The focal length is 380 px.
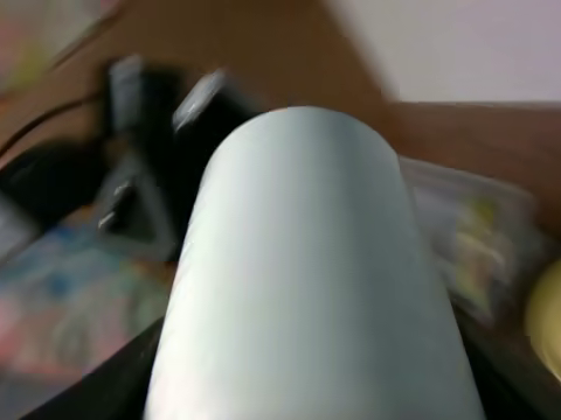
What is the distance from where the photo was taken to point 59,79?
793 mm

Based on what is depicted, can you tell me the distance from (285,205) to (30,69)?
933 millimetres

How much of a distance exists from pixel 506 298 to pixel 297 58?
0.729 m

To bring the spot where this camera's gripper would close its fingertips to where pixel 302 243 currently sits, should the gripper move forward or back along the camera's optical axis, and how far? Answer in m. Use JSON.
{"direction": "back", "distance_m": 0.024}

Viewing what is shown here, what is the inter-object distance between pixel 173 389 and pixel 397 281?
0.138 ft

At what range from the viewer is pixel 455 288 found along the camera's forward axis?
1.594 ft

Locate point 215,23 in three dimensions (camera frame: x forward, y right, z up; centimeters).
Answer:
(85.7, -14.4, 41.9)

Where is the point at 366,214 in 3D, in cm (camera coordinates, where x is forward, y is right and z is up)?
(7.8, 1.8, -0.1)

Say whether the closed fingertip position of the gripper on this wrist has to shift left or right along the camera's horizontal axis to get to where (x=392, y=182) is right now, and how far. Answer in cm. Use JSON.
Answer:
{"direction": "right", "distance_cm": 2.2}

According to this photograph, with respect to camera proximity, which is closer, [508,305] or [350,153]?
[350,153]

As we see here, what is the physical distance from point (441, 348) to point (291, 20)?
965 mm

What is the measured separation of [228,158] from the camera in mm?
101

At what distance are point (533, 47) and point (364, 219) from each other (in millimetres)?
687

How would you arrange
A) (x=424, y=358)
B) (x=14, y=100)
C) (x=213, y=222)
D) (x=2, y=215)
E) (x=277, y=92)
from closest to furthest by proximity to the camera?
(x=424, y=358) → (x=213, y=222) → (x=2, y=215) → (x=14, y=100) → (x=277, y=92)

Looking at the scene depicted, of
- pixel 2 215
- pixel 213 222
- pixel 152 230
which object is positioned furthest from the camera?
pixel 2 215

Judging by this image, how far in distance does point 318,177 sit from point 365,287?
0.093ft

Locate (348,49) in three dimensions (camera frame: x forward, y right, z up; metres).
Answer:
(0.964, 0.177, 0.414)

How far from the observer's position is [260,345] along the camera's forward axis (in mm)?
58

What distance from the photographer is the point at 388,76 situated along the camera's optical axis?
99.2cm

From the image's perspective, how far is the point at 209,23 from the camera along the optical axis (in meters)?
0.854

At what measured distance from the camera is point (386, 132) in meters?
0.963

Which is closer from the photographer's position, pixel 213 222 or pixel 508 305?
pixel 213 222

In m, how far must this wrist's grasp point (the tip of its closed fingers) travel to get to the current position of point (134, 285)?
0.989

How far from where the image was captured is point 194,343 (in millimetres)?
63

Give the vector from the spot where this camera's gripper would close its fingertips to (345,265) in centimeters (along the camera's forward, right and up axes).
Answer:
(-2.7, 0.6, 2.5)

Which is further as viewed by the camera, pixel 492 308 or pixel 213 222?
pixel 492 308

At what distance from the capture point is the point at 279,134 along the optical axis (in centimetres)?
9.7
